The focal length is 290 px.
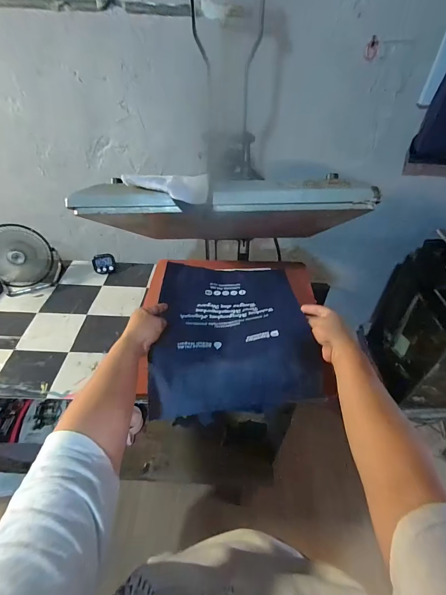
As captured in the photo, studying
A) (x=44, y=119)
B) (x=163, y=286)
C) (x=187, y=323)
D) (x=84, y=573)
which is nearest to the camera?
(x=84, y=573)

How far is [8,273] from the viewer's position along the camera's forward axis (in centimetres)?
94.5

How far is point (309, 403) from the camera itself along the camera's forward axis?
499mm

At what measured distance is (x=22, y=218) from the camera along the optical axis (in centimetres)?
108.0

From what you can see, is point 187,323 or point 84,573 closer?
point 84,573

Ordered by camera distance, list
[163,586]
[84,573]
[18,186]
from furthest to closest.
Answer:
[18,186]
[163,586]
[84,573]

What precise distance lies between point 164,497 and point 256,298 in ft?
1.691

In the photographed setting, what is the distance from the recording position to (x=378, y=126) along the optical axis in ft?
2.602

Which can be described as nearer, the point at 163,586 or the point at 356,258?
the point at 163,586

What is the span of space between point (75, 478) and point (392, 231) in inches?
45.29

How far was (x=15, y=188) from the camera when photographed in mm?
1016

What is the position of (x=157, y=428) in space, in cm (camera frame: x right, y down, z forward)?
(-23.3, 48.3, 106.1)

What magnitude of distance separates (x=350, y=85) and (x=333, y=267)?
59.9cm

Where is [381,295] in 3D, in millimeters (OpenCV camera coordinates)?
(655, -2, 1178)

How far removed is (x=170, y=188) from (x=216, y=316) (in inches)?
12.63

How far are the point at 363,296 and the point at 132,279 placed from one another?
90.8 cm

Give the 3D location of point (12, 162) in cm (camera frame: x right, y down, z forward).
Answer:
(-64.1, -41.1, 95.3)

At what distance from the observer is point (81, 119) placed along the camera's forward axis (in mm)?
848

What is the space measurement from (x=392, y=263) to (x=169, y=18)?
3.252 feet

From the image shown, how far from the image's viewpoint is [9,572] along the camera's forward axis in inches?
7.96

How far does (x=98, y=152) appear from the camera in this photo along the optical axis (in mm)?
896

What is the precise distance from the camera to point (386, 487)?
12.99 inches

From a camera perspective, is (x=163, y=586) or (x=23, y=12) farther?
(x=23, y=12)
